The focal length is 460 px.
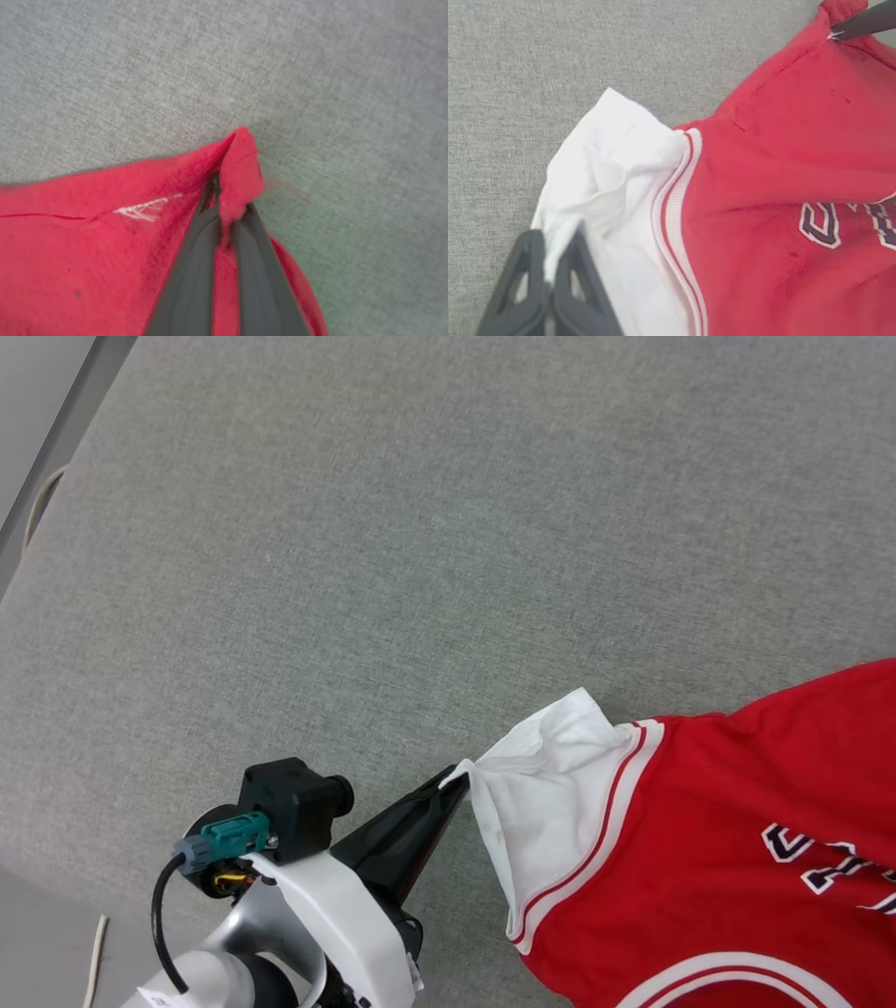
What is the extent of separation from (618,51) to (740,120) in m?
0.079

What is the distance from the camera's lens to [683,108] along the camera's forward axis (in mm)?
265

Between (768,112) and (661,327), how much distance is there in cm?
15.6

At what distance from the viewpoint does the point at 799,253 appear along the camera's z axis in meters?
0.245

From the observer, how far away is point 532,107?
0.714 ft

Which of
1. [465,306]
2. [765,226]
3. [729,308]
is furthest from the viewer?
[765,226]

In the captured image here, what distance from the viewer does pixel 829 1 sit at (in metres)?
0.393

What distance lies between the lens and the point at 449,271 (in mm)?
161

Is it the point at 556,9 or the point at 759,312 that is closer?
the point at 759,312

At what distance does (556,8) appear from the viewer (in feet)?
0.870

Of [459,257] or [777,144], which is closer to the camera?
[459,257]

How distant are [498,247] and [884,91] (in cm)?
30.1

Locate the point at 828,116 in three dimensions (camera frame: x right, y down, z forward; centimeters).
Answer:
(9.6, -3.2, 31.9)

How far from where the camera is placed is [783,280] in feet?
0.760

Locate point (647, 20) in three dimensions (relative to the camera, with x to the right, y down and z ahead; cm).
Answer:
(-1.6, -9.1, 29.6)

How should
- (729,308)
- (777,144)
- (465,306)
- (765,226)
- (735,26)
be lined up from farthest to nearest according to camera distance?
(735,26), (777,144), (765,226), (729,308), (465,306)

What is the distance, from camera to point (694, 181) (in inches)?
8.98

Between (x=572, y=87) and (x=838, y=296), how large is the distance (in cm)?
16.8

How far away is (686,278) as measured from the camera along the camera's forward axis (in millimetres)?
202

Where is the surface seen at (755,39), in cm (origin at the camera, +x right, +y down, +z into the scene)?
(5.4, -8.6, 33.6)

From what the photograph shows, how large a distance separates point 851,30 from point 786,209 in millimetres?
173

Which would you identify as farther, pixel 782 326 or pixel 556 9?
pixel 556 9

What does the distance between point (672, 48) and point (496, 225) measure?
0.163 m
